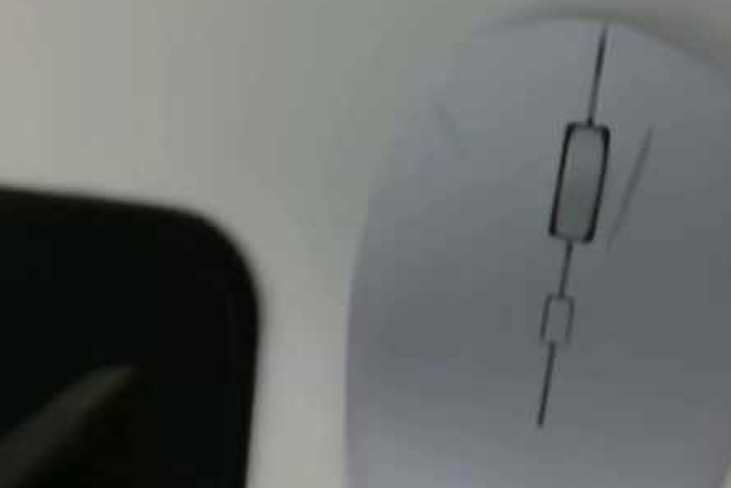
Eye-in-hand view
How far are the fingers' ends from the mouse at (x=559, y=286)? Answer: 40 mm
